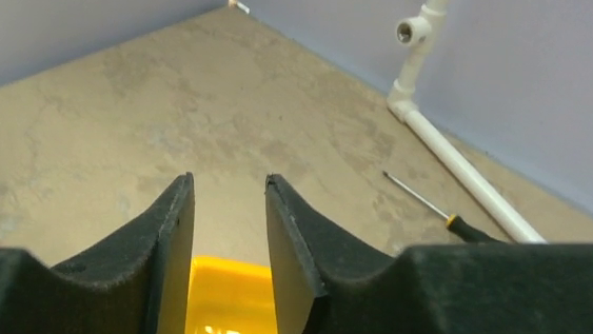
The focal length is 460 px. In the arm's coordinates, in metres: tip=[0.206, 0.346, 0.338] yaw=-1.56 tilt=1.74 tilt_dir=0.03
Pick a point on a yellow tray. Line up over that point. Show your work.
Yellow tray: at (232, 320)
Going straight down, the gripper lands: below the image
Error right in the image ≈ 0.030 m
Error up in the image ≈ 0.120 m
Image right, in the arm's axes = (cos(yaw), sin(yaw)) = (cos(-1.56), sin(-1.56)) = (0.011, -1.000)
Image up, in the arm's axes = (-sin(yaw), cos(yaw)) = (1.000, 0.011)
Move = error right × image right + error up × image up = 0.030 × (0.011, -1.000) + 0.120 × (1.000, 0.011) = (0.120, -0.029) m
New position = tip + move = (0.206, 0.346) + (0.120, -0.029) = (0.326, 0.317) m
Distance to move = √(0.120² + (-0.029)²) = 0.123 m
Lined up before moving (within 0.02 m)? 0.123 ≥ 0.02, so no
